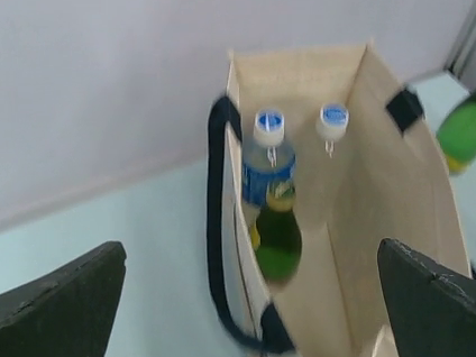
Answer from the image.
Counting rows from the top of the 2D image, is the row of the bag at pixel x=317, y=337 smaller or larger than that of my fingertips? larger
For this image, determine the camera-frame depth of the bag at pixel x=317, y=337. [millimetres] 515 millimetres
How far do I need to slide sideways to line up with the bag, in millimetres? 75 millimetres to the right
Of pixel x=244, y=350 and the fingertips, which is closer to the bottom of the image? pixel x=244, y=350
